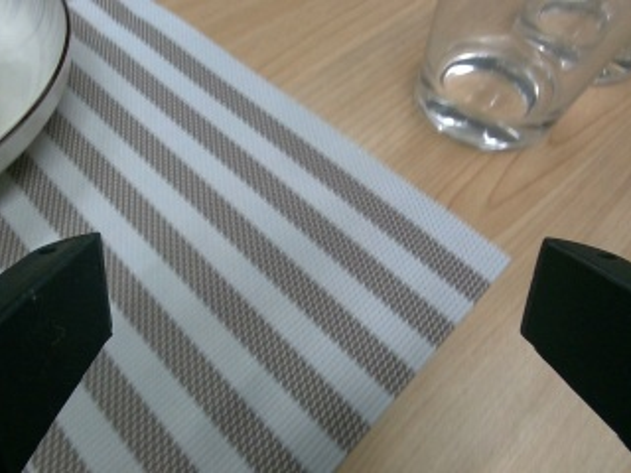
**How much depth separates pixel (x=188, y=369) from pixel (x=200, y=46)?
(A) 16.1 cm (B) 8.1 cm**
B

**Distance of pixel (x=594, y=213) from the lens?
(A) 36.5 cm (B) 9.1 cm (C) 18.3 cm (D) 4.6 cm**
C

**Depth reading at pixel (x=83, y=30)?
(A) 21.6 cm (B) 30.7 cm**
A

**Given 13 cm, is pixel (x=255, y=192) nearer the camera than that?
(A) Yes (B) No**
B

